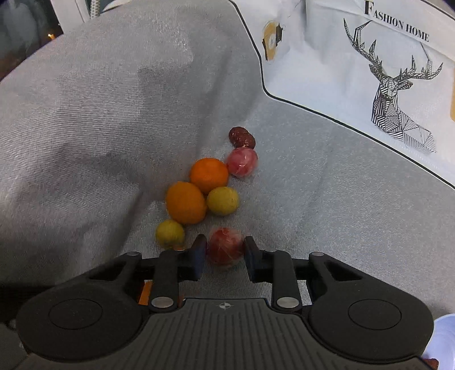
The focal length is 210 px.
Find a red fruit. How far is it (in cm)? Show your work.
Position in the image: (242, 159)
Edges: (226, 162), (257, 162)
Span in the image = 257 - 226 = 31 px
True span: about 3.0 cm
Depth = focal length * true span / span in the image = 210 * 3.0 / 31 = 20.3 cm
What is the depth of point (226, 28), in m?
0.168
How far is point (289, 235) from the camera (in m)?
0.177
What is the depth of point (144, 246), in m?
0.181
